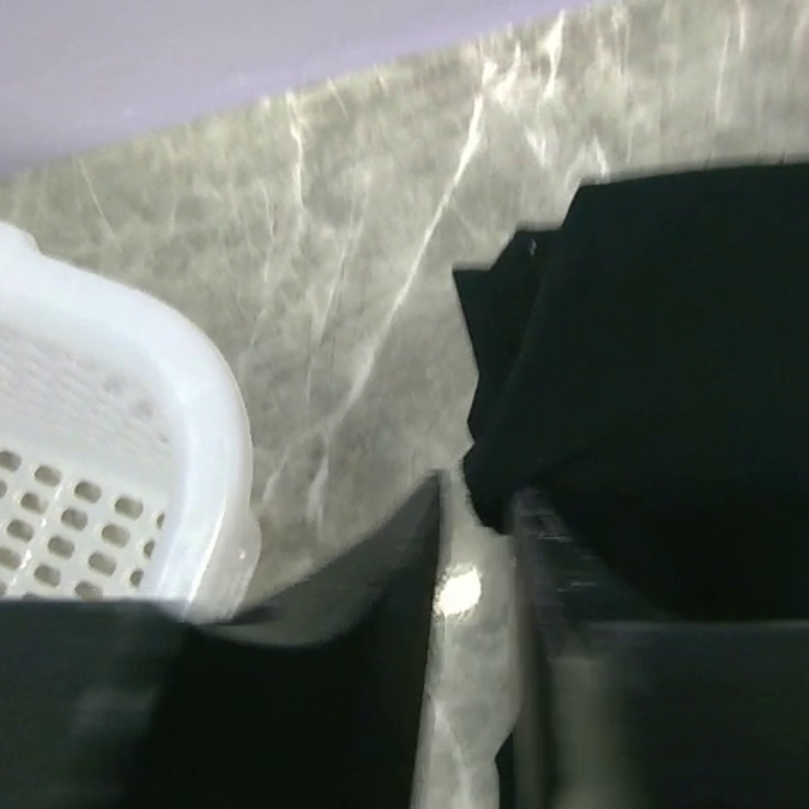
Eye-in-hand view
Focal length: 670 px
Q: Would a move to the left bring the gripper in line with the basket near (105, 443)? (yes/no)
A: Yes.
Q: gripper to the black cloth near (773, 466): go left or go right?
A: right
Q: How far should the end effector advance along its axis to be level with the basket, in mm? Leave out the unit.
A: 38
